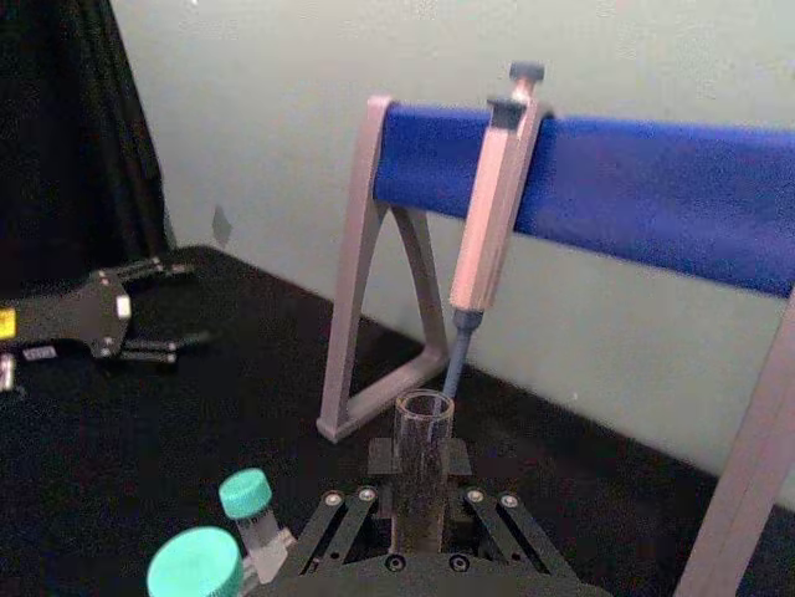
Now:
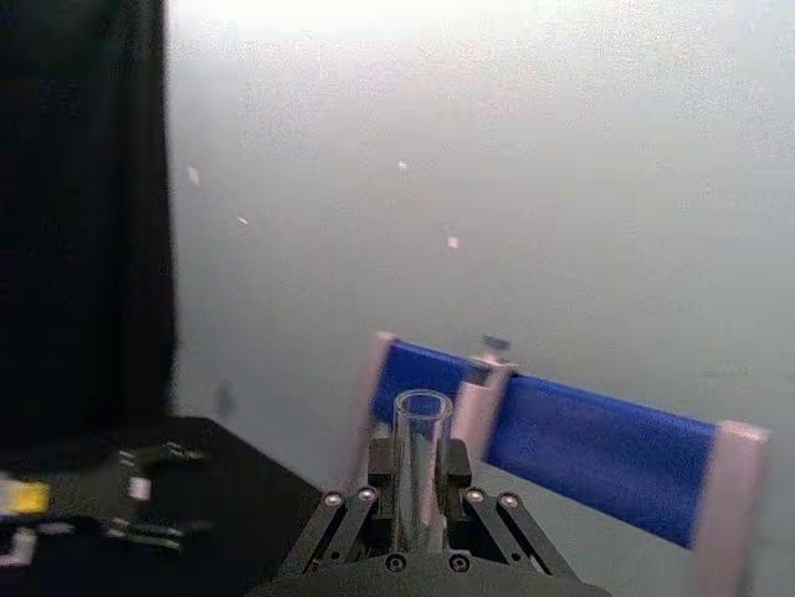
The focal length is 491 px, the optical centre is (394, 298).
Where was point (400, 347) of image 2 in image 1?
[401, 114]
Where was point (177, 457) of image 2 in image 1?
[162, 272]
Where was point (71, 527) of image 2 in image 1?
[53, 351]
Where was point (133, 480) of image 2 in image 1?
[116, 299]
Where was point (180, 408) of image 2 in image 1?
[180, 240]
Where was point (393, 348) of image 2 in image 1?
[391, 115]
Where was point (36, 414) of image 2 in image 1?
[33, 261]
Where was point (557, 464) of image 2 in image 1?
[609, 222]
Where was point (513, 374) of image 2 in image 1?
[549, 116]
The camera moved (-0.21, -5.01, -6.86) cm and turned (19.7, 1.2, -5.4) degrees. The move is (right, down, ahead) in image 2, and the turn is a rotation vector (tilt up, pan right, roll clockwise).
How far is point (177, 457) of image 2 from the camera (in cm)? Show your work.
Match in image 1: (162, 272)
Lens distortion: small
With the camera's turn undone = (162, 272) rotated by (-19.7, -1.2, 5.4) degrees = (136, 421)
Parallax in x = 136 - 177 = -41 px
Pixels from centre = 136 - 394 = -258 px
Depth = (focal length * move right - pixels from centre * move ahead) / parallax = (491 * (-0.21) - (-258) * (-6.86)) / (-41) = (-103.11 - 1769.88) / (-41) = -1872.99 / (-41) = 45.7 cm
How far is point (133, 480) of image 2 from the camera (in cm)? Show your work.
Match in image 1: (116, 299)
Lens distortion: small
With the camera's turn undone = (116, 299) rotated by (-19.7, -1.2, 5.4) degrees = (80, 446)
Parallax in x = 80 - 133 = -53 px
Pixels from centre = 80 - 394 = -314 px
Depth = (focal length * move right - pixels from centre * move ahead) / parallax = (491 * (-0.21) - (-314) * (-6.86)) / (-53) = (-103.11 - 2154.04) / (-53) = -2257.15 / (-53) = 42.6 cm
